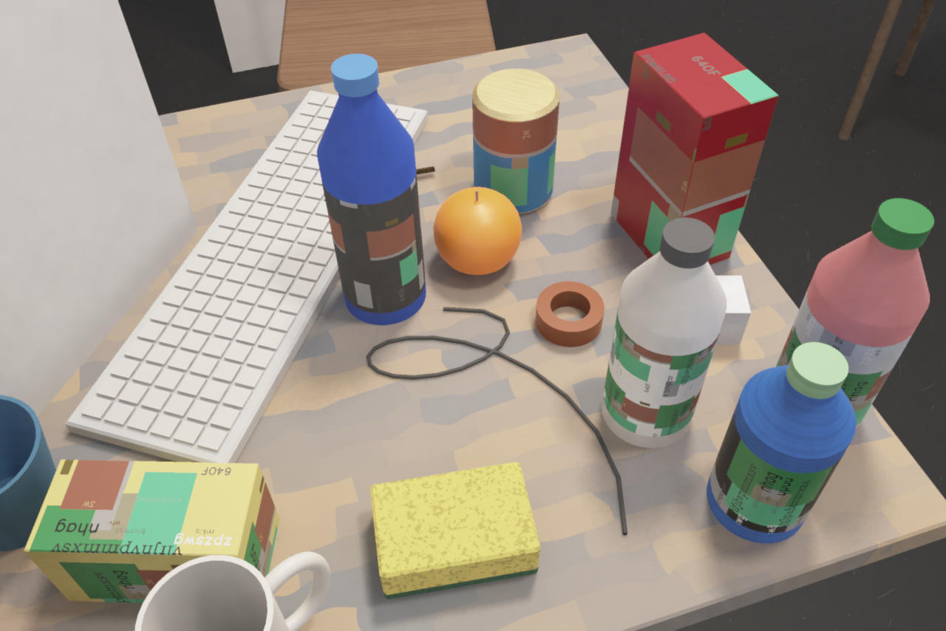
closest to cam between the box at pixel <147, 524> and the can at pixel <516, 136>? Of the box at pixel <147, 524> and the can at pixel <516, 136>, the lower depth value goes to the box.
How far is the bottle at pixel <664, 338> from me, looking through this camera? The z-distance from the camera to the bottle at pixel <664, 338> is 0.525 meters.
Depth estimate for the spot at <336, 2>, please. From where the picture was taken, the spot at <336, 2> is about 1.866 meters away.
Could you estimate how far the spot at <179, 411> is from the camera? The spot at <179, 411> appears at a camera distance of 0.622 meters.
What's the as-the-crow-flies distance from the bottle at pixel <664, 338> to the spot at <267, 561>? The direct distance between the bottle at pixel <664, 338> and the spot at <267, 561> works out to 0.291 meters.
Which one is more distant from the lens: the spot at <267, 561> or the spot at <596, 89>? Comparing the spot at <267, 561> with the spot at <596, 89>, the object at greater depth is the spot at <596, 89>.
